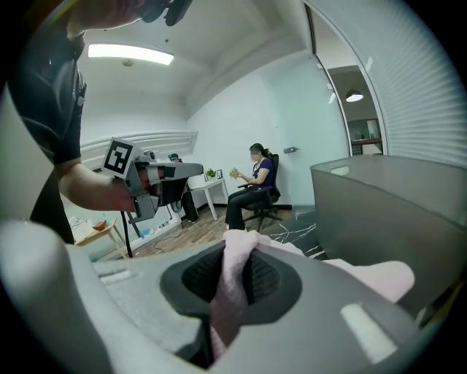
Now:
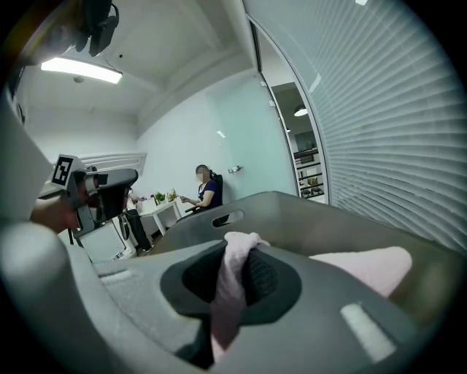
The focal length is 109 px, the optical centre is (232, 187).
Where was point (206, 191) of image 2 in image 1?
[261, 169]
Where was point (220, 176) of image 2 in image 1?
[276, 155]
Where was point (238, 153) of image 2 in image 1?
[295, 133]
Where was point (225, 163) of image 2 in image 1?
[280, 143]
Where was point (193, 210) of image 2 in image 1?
[245, 186]
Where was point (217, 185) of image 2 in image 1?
[272, 164]
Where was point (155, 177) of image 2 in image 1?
[206, 155]
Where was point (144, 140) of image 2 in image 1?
[195, 121]
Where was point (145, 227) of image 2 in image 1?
[194, 200]
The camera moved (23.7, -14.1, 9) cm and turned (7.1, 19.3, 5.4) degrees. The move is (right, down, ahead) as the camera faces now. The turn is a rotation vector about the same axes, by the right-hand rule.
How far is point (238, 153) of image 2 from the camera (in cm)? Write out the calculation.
Same point in image 1: (295, 133)
Lens distortion: too large to triangulate
Depth: about 165.7 cm
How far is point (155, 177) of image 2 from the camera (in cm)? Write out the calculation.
Same point in image 1: (206, 155)
Lens distortion: too large to triangulate
Depth: about 236.3 cm
